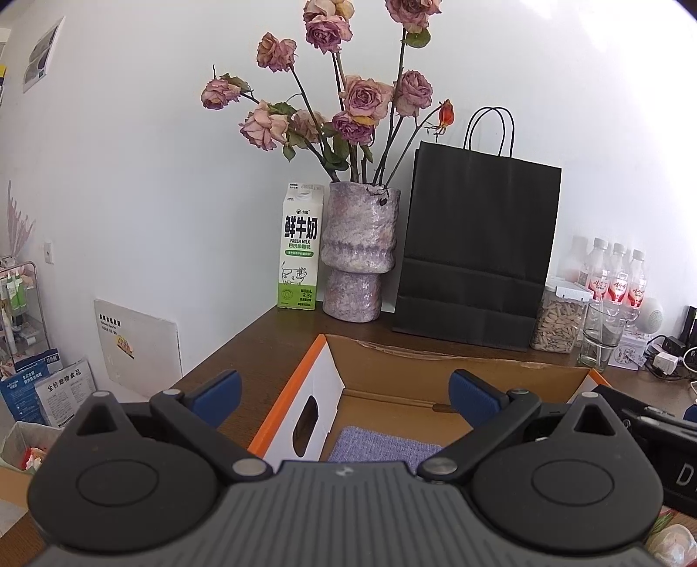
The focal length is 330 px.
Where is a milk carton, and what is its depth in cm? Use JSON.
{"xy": [301, 248], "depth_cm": 58.4}
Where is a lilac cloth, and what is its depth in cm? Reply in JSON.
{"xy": [384, 444], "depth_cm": 27.5}
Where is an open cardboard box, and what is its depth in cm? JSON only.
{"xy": [435, 362], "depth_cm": 33.3}
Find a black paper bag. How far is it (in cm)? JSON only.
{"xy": [474, 253], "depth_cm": 50.7}
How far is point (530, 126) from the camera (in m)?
0.513
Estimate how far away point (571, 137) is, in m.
0.495
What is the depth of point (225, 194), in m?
0.694
